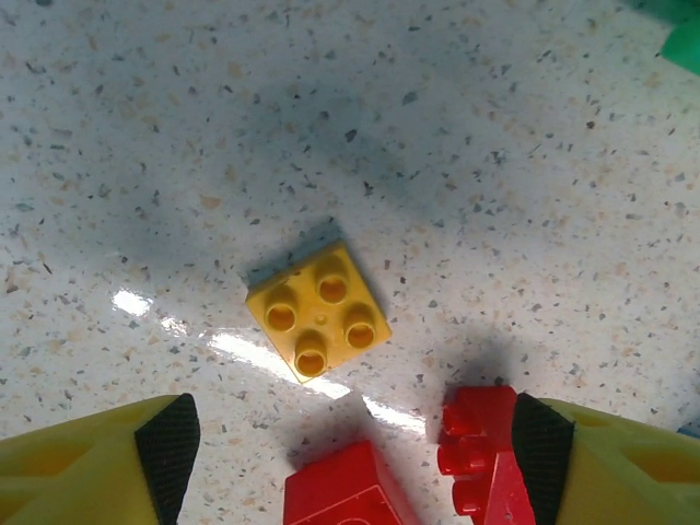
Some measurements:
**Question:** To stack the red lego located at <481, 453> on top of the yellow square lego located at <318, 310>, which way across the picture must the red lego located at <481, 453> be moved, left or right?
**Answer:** left

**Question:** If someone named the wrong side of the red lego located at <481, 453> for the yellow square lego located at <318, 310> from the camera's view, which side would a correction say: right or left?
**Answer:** left

